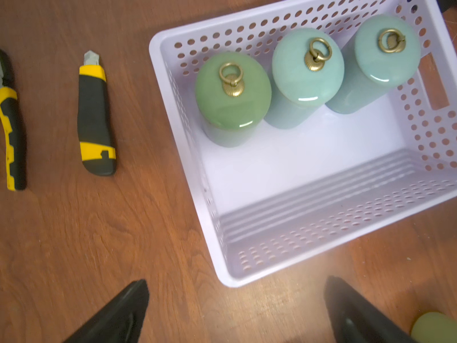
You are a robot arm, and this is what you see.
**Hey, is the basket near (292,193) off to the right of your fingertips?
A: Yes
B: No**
A: Yes

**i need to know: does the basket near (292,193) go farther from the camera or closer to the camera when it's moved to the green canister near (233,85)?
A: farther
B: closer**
B: closer

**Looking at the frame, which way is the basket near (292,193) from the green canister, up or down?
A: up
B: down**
B: down

